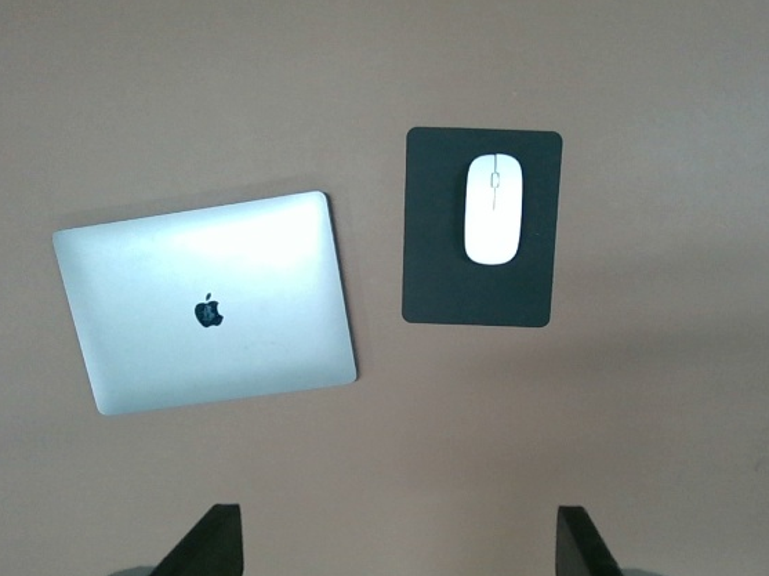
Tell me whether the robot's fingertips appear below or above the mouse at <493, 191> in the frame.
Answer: Below.
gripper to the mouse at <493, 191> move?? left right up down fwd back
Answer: Right: 0.073 m; up: 0.173 m; forward: 0.404 m.
